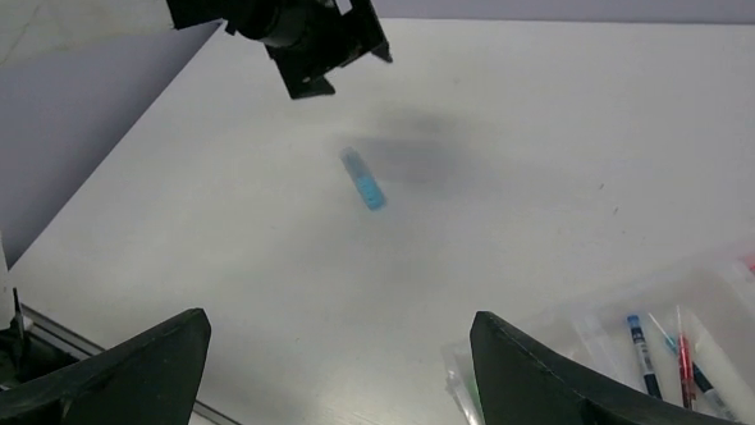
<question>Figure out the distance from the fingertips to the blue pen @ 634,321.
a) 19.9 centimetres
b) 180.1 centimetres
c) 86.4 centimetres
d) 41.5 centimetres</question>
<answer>d)</answer>
